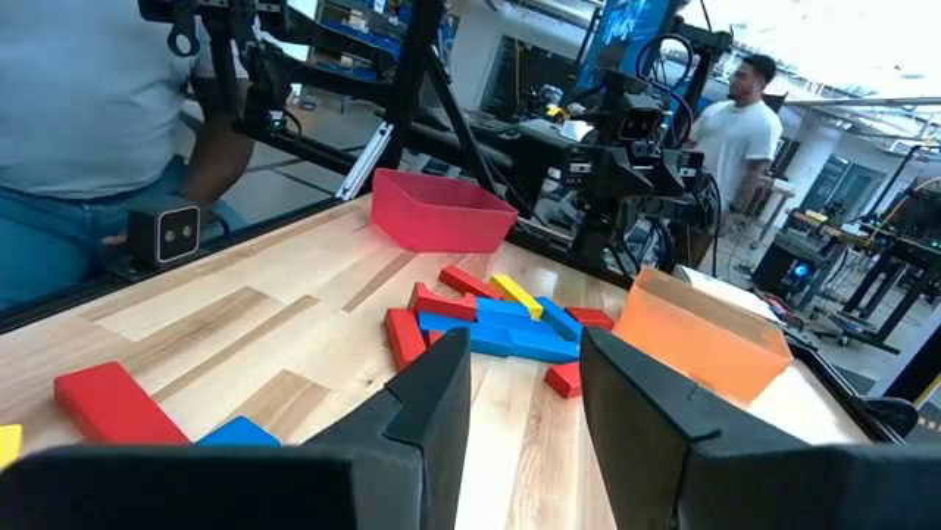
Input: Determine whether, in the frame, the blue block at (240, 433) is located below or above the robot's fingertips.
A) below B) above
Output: A) below
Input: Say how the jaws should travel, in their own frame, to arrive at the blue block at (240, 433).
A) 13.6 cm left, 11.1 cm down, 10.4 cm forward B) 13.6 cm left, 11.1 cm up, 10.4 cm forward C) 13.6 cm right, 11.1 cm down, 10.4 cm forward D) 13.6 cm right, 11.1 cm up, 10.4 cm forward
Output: A) 13.6 cm left, 11.1 cm down, 10.4 cm forward
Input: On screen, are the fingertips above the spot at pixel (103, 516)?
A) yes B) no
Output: A) yes
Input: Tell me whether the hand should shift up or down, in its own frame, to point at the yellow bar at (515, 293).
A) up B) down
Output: B) down
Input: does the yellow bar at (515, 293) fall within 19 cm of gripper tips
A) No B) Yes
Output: A) No
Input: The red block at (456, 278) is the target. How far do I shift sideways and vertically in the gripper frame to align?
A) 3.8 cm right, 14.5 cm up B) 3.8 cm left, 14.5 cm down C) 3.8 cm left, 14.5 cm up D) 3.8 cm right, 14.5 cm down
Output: B) 3.8 cm left, 14.5 cm down
